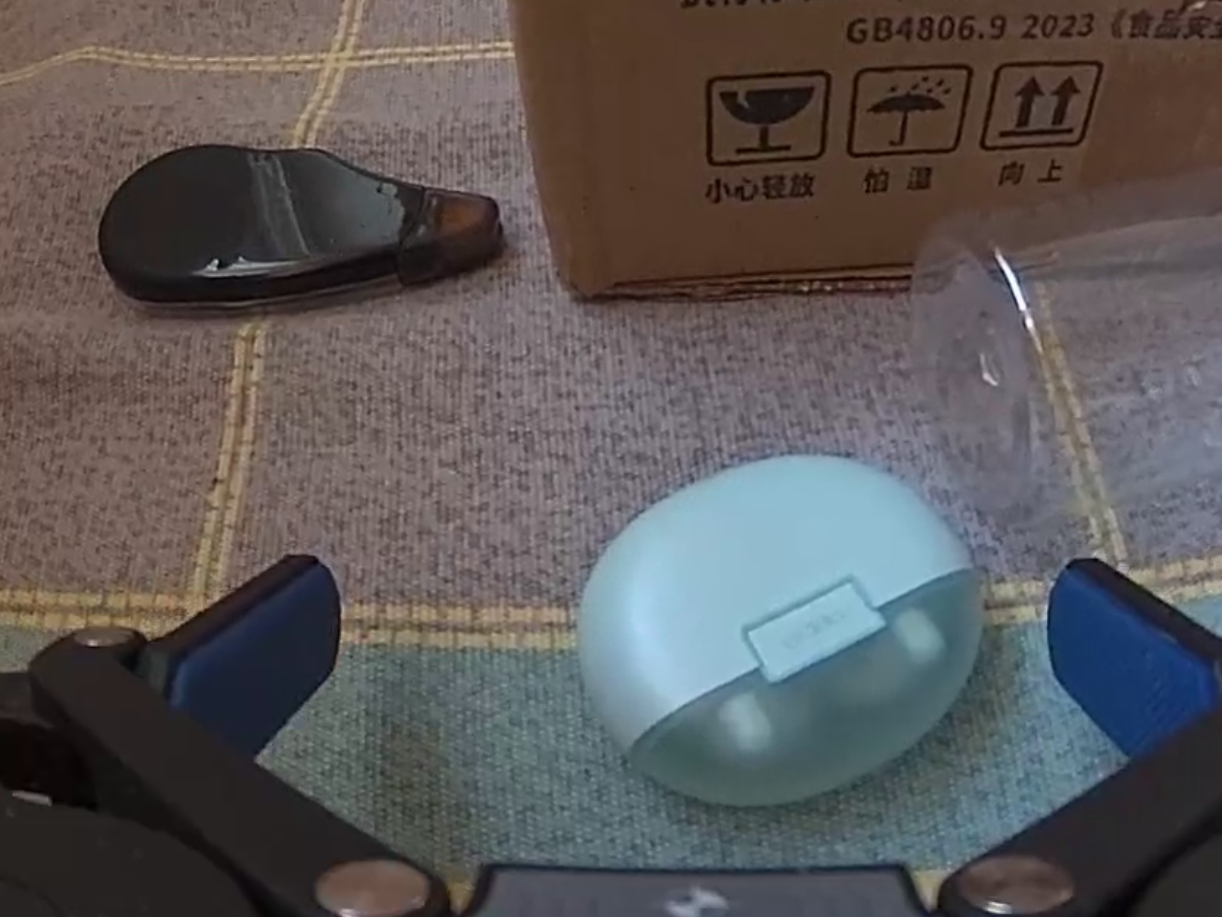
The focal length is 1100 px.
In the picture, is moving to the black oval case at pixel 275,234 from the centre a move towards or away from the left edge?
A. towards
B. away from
A
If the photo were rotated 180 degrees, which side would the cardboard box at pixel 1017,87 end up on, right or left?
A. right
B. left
B
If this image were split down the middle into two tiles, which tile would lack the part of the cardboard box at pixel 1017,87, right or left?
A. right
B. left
B
